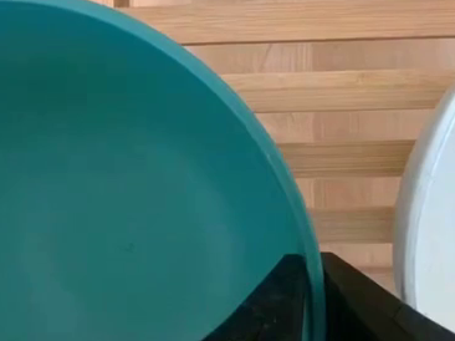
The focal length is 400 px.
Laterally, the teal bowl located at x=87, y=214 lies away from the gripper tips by 0.069 m left.
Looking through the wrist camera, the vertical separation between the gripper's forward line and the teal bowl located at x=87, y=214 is 0.005 m up.
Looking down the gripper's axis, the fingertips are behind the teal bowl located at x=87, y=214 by 0.025 m.
